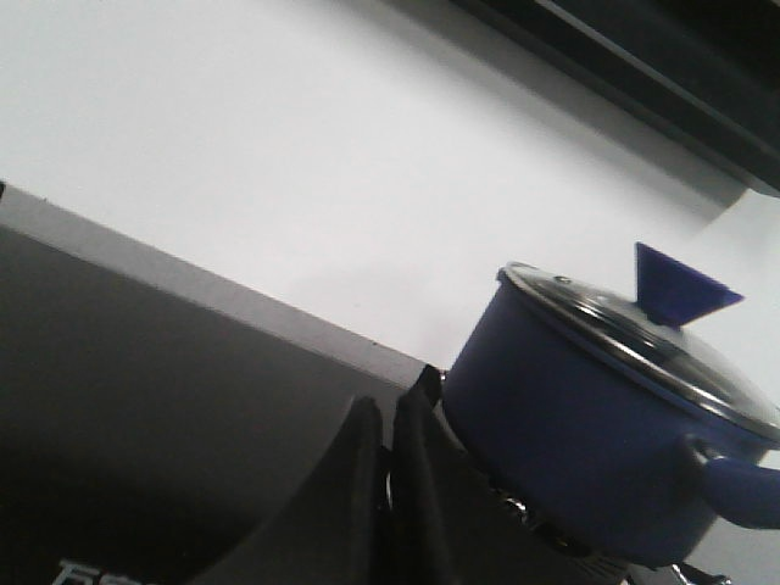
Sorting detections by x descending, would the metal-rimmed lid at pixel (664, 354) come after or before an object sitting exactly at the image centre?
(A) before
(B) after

A

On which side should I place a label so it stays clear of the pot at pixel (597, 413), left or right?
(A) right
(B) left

B

